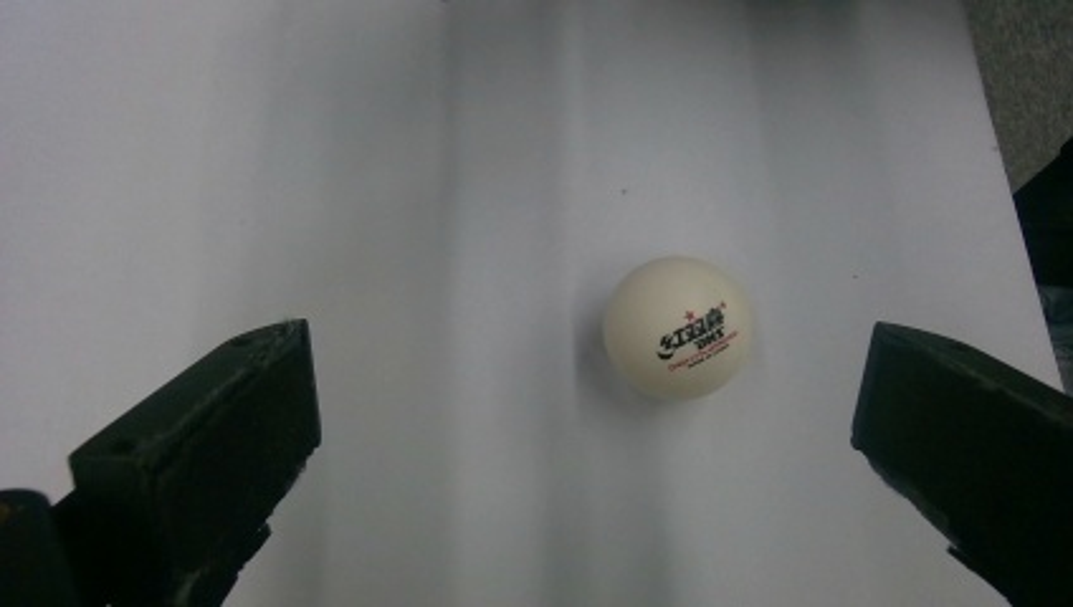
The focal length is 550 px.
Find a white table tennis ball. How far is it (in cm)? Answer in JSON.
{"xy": [679, 317], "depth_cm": 13.4}
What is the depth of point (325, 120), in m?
0.201
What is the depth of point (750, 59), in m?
0.192
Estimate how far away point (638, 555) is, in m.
0.159
